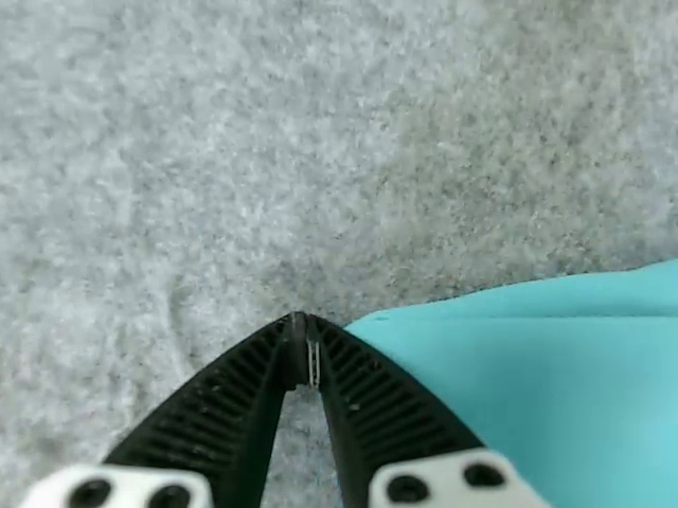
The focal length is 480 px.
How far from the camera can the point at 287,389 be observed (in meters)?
0.12

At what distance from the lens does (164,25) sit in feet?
0.35

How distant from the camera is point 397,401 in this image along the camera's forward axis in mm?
93

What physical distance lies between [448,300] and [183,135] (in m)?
0.07

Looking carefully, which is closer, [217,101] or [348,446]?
[348,446]

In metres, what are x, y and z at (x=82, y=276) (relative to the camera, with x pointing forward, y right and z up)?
(0.113, -0.057, -0.007)

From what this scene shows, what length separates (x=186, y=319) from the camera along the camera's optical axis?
0.382 ft

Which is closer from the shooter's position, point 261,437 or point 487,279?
point 261,437

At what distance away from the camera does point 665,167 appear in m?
0.12

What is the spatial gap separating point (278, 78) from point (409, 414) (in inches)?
3.06

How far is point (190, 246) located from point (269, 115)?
36 mm

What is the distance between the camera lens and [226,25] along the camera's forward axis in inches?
4.26

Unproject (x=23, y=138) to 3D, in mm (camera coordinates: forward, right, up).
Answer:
(108, -67, 25)

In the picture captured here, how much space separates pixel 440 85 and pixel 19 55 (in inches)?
3.72

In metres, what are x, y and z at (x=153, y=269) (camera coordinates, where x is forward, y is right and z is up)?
(0.114, -0.041, -0.005)

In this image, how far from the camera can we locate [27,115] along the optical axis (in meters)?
0.11

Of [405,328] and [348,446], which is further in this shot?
[405,328]

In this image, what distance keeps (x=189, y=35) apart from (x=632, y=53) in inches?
4.24

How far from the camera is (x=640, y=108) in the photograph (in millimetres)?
122

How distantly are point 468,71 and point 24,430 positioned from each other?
13.7 cm

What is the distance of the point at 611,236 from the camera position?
4.93 inches
